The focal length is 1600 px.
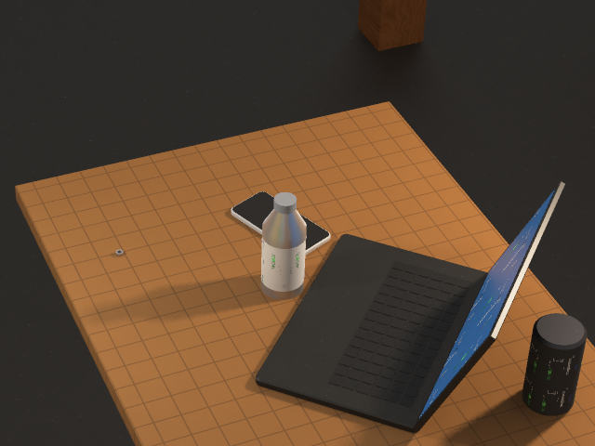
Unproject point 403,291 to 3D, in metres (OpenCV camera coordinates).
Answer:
(0.144, 0.093, 2.180)

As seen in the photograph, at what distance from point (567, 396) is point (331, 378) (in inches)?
11.72

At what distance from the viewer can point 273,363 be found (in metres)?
2.063

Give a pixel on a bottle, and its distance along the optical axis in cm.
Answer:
(284, 249), 212.2 cm

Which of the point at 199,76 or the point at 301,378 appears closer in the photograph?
the point at 301,378

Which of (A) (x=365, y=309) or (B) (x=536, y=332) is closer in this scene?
(B) (x=536, y=332)

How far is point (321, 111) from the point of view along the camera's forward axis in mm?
4194

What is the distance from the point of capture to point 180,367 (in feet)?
6.788

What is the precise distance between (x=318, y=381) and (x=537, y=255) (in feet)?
5.937

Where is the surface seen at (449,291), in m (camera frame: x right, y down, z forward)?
(0.207, 0.093, 2.184)

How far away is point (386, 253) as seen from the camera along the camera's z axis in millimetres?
2244

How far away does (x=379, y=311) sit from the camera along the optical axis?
2.146 meters

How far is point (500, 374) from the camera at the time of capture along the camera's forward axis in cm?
207.8

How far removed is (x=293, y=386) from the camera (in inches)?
80.01

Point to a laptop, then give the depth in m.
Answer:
(396,326), 2.124 m

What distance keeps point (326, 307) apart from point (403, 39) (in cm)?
238.4

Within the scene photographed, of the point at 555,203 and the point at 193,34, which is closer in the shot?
the point at 555,203

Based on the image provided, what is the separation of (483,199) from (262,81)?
738 mm

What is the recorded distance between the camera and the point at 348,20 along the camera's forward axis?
455.2cm
